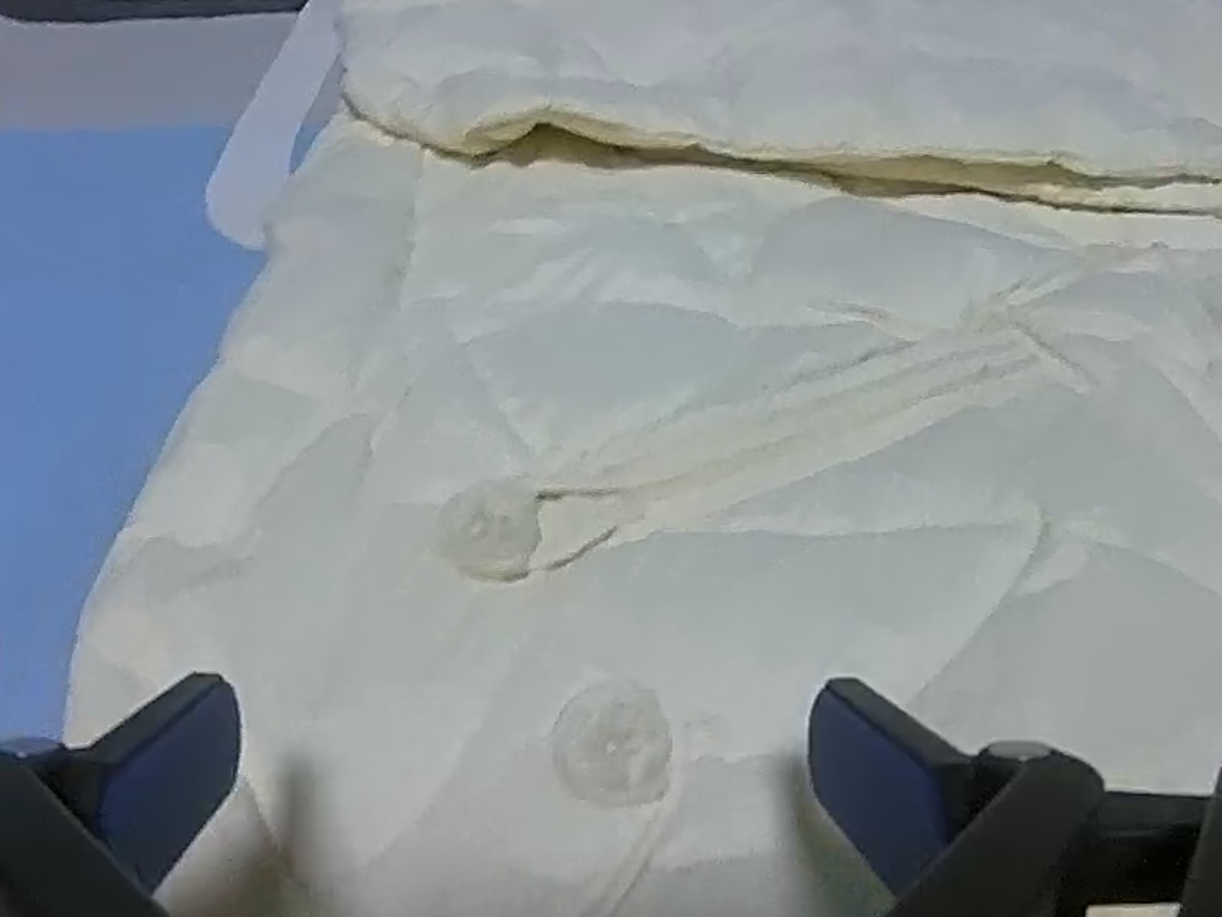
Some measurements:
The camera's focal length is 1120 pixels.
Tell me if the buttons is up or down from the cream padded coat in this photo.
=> down
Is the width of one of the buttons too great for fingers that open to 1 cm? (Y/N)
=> Y.
